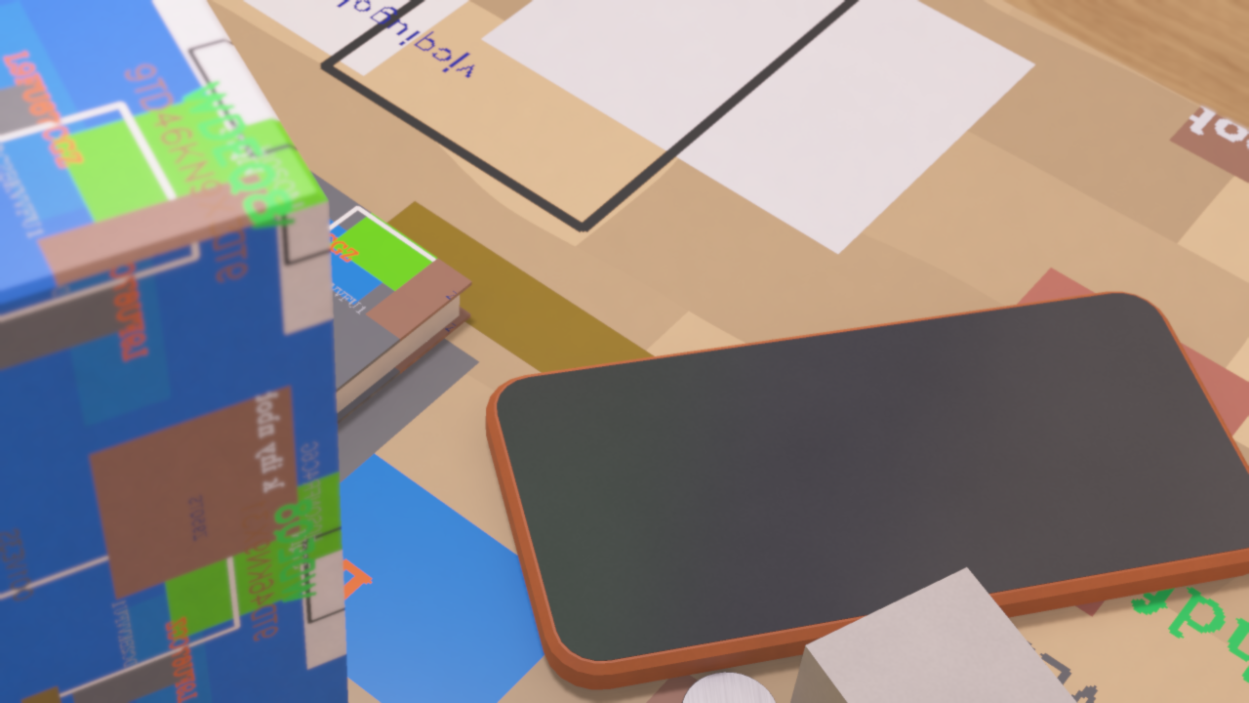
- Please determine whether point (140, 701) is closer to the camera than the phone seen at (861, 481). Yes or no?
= Yes
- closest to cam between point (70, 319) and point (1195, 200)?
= point (70, 319)
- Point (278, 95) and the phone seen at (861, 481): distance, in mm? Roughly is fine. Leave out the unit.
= 165
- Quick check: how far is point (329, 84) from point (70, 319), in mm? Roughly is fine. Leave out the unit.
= 296
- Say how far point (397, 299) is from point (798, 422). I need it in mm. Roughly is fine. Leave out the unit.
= 85
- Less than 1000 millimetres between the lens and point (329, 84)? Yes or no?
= Yes
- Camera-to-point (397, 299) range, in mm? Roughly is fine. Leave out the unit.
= 421
